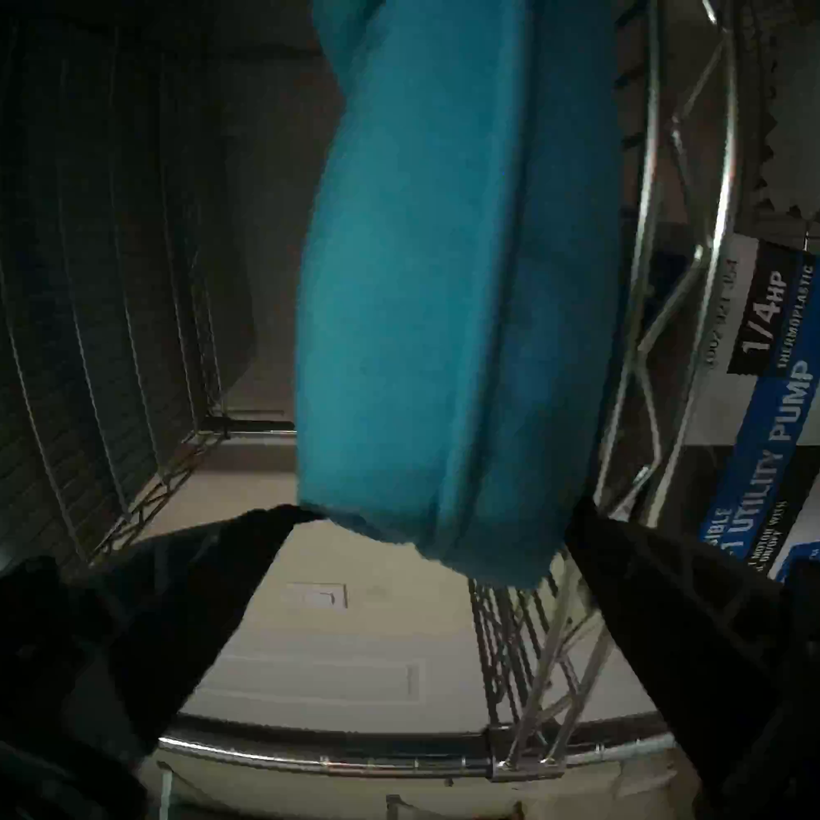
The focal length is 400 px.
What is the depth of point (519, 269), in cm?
6.9
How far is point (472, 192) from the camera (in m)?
0.066
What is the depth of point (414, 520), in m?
0.083
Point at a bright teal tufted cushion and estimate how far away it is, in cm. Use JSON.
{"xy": [460, 289], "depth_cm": 7.0}
